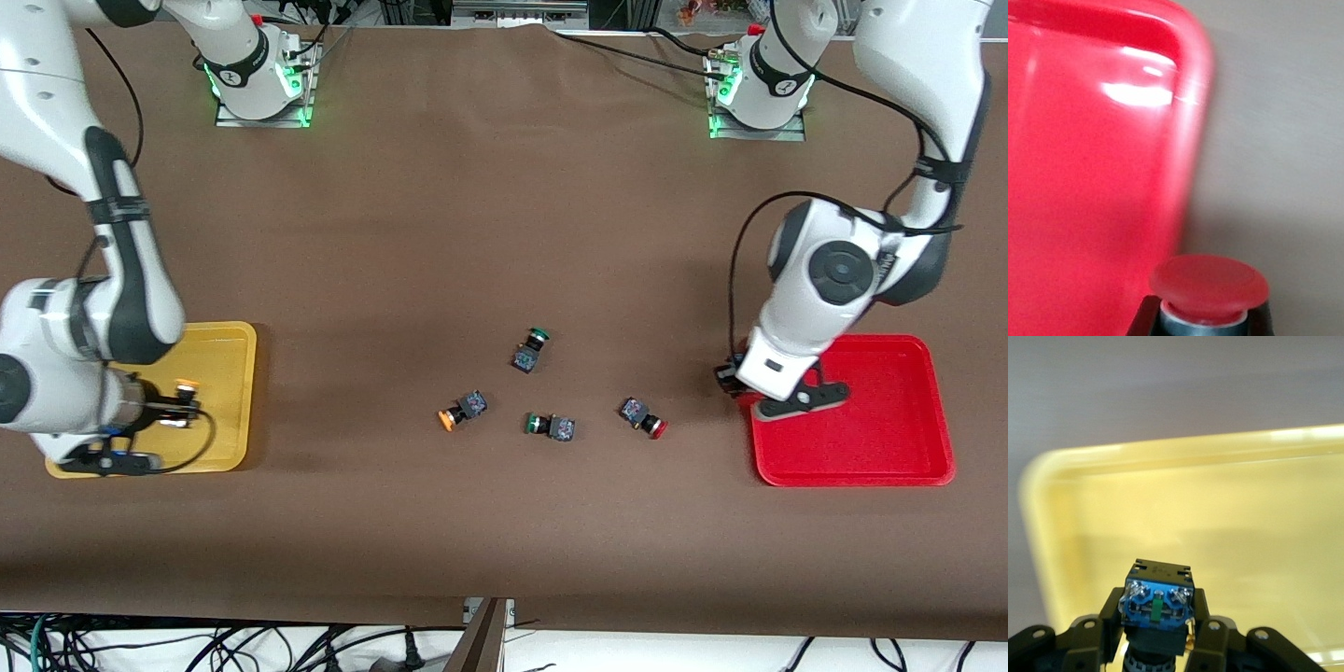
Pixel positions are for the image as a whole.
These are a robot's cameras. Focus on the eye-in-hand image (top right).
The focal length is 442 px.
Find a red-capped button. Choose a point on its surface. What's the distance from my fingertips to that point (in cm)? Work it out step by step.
Where the fingertips would meet: pixel (1204, 322), depth ~ 16.4 cm
Red-capped button: pixel (1207, 290), depth ~ 13.5 cm
Forward = object depth - fingertip depth = 13.5 - 16.4 = -2.9 cm
Right of the fingertips ~ 0.3 cm
Down from the fingertips ~ -2.1 cm
Total distance = sqrt(forward**2 + right**2 + down**2) = sqrt((-2.9)**2 + 0.3**2 + (-2.1)**2) = 3.6 cm
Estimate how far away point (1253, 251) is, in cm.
26.6
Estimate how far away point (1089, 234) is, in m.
0.27
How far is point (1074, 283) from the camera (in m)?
0.27
